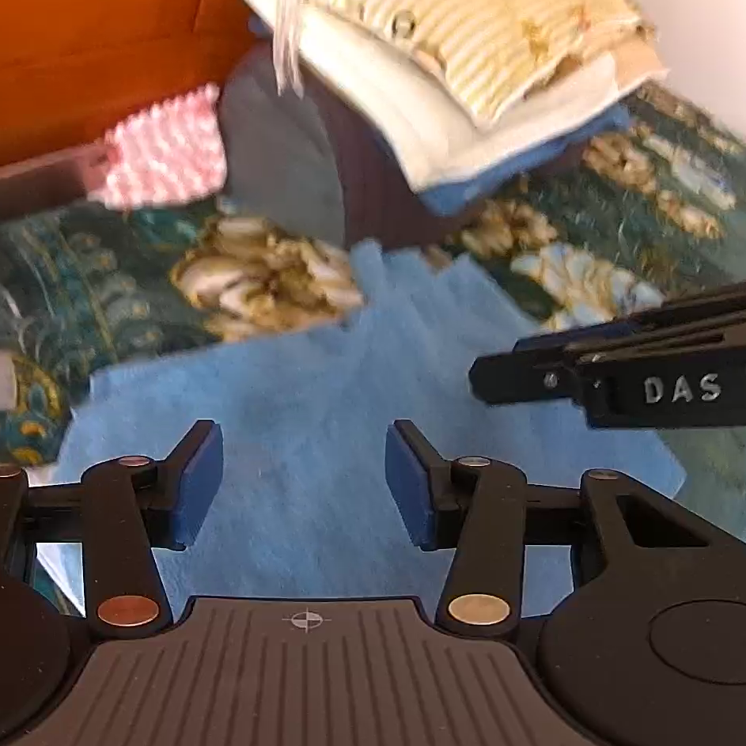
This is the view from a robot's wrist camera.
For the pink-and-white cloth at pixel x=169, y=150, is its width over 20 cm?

No.

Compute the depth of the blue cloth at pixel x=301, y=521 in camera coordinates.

About 17.3 cm.

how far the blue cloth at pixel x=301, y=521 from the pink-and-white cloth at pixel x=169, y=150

About 36.4 cm.

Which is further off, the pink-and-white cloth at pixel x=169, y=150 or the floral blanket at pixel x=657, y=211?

The floral blanket.

